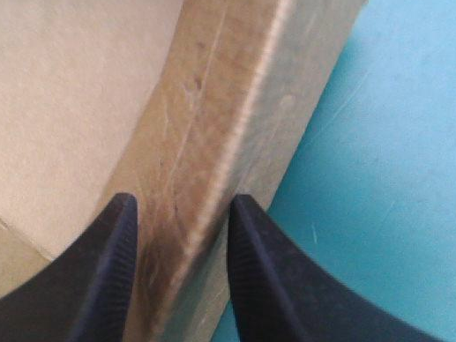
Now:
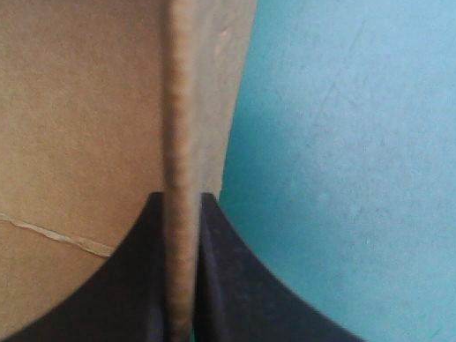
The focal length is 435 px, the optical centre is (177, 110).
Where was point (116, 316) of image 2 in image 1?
on the gripper
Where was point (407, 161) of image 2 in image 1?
hidden
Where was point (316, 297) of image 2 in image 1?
out of view
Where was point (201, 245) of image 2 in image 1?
on the gripper
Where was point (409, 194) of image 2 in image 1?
hidden
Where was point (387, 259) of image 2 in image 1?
out of view
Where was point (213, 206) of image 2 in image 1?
on the gripper
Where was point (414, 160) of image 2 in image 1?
hidden
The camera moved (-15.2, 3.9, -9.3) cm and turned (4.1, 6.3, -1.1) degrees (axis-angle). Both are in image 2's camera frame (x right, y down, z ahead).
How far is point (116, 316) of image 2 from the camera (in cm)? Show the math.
Same point in image 1: it moves with the camera, so can't triangulate
Depth by eye ≈ 6.5 cm
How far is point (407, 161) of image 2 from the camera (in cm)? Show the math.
Same point in image 1: hidden, so can't triangulate
Depth by eye ≈ 30.5 cm
